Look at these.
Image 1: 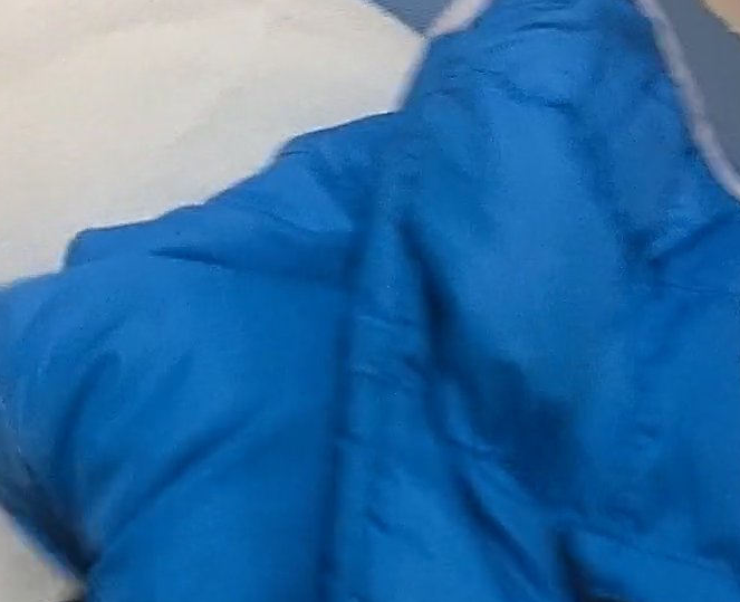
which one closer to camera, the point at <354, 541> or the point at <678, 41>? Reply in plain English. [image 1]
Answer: Pretty sure it's the point at <354, 541>.
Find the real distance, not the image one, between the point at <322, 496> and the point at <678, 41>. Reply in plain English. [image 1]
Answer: It comes to 13.9 inches.
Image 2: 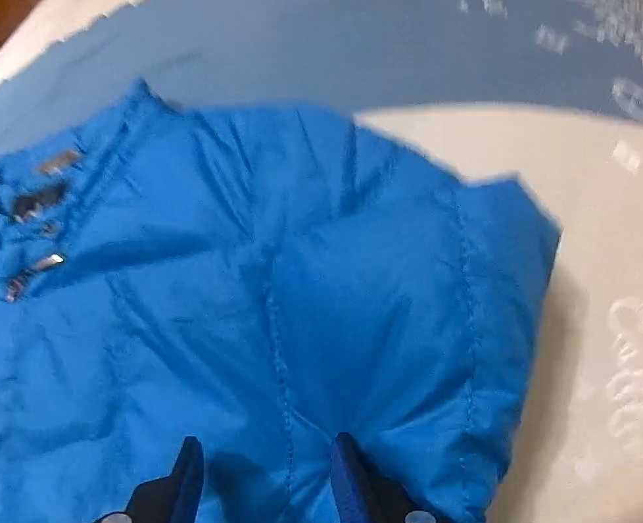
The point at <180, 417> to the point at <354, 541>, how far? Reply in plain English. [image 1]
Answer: That's roughly 1.1 inches.
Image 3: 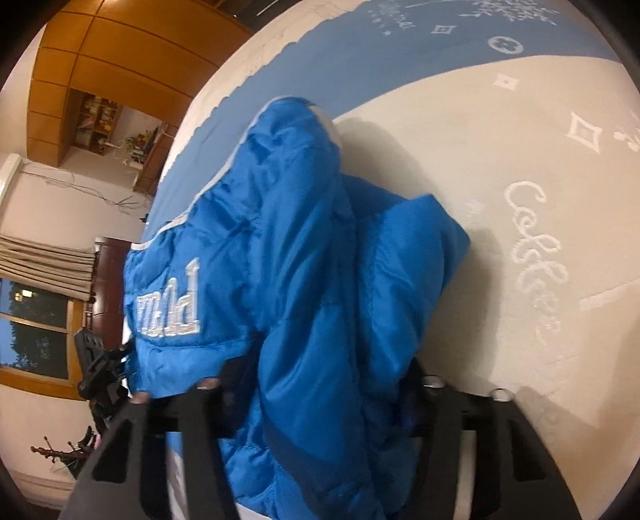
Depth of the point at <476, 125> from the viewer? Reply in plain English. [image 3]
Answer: Roughly 3.9 inches from the viewpoint.
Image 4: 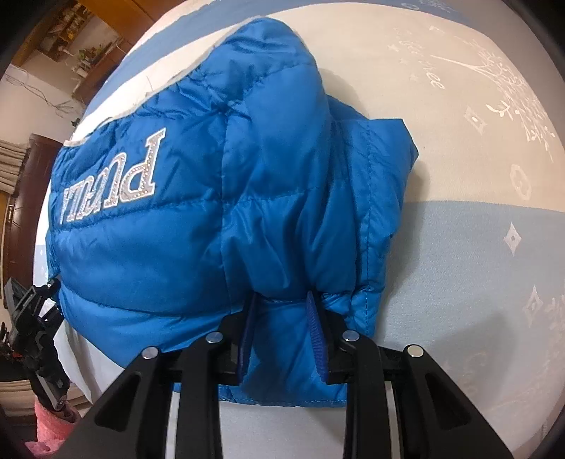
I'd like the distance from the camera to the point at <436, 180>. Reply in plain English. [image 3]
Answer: Looks like 4.4 inches.
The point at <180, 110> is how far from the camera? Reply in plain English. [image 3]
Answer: About 62.3 inches.
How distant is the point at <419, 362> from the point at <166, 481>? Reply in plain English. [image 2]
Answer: My estimate is 2.8 inches.
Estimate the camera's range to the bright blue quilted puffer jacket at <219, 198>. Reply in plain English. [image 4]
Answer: It's about 4.1 inches away.
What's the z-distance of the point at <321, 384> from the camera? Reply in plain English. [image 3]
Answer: I'd say 2.8 inches.
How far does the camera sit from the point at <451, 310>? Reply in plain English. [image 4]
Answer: Close to 3.9 inches.
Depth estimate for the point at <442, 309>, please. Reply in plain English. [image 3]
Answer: Looks like 4.0 inches.
